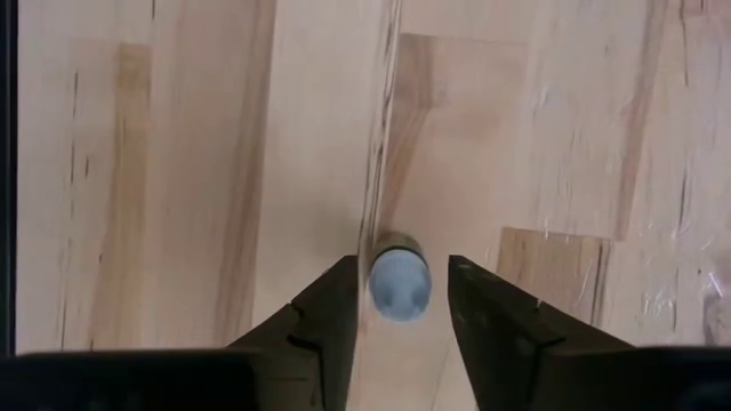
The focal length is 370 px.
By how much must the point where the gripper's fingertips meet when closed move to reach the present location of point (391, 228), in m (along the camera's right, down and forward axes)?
(-0.003, -0.011, 0.024)

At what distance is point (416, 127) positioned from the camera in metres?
0.13

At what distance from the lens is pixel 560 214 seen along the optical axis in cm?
13.1

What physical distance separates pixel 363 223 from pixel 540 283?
6.8cm

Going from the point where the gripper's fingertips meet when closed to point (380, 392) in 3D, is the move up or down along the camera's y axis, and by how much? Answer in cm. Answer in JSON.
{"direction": "down", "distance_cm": 5.2}

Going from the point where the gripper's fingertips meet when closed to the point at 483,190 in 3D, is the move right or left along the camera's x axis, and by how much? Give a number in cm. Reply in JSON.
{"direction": "right", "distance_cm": 3.0}

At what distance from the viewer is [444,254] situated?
13.3 cm

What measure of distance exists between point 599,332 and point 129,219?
15.0 cm

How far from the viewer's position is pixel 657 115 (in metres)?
0.13

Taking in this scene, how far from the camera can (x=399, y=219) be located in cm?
13.3

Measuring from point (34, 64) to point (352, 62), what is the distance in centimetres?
11.6

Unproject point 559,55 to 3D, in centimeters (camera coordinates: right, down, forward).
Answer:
(6.5, -5.2, 12.6)

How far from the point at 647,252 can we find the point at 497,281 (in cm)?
8.3

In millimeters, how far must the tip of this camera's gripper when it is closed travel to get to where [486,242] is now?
39

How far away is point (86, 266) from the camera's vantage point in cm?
13.9

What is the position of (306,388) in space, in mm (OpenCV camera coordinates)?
(-9, 26, 52)

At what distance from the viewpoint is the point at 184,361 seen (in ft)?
0.12

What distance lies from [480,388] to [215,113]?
120 millimetres

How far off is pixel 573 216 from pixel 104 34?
180 mm

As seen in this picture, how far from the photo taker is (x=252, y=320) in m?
0.14

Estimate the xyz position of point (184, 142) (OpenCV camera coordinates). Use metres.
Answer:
(-0.067, -0.023, 0.133)

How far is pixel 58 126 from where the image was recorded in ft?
0.44
